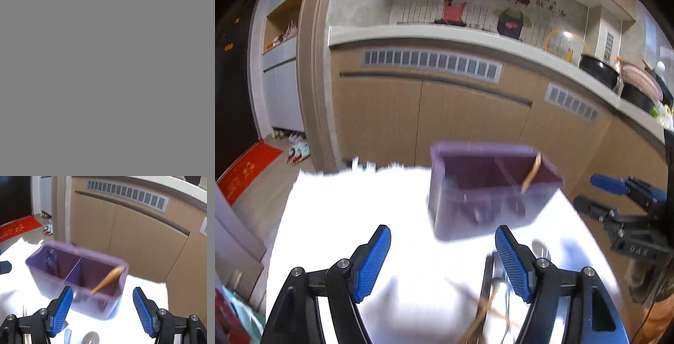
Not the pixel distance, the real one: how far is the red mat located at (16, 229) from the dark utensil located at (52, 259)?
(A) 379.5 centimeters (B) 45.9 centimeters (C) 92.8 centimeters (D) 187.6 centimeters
D
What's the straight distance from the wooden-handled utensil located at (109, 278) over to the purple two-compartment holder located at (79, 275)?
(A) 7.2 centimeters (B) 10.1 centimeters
A
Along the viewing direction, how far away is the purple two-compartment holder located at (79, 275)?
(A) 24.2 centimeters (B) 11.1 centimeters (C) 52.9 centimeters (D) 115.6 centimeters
A
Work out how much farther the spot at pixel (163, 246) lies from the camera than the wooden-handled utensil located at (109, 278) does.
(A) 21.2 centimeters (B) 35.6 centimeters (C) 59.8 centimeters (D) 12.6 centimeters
B
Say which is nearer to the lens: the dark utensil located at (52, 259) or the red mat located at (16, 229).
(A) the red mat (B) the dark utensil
B
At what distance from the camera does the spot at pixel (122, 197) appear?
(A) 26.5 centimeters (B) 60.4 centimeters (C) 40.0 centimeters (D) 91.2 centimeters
B
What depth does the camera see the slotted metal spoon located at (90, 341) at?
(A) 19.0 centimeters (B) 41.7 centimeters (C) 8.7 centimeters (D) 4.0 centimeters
A
